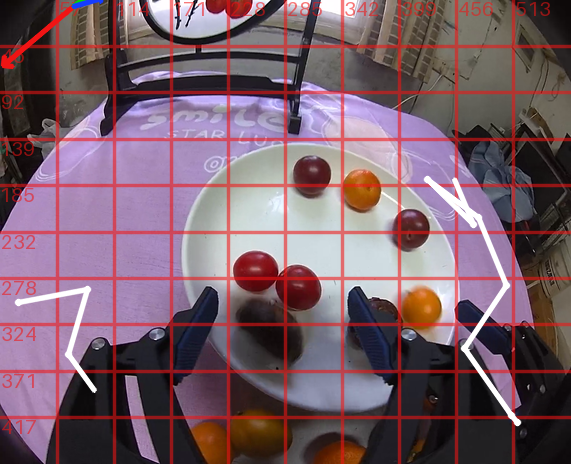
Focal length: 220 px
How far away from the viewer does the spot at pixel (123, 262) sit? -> Approx. 15.7 centimetres.
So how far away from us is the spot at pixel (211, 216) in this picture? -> Approx. 17.1 centimetres.
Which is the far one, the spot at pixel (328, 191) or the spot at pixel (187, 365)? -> The spot at pixel (328, 191).
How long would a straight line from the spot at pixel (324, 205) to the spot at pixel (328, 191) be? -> Approx. 2.1 centimetres.
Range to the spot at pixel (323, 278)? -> Approx. 17.7 centimetres.
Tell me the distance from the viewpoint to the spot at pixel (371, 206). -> Approx. 21.4 centimetres.
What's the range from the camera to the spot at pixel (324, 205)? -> Approx. 22.3 centimetres.
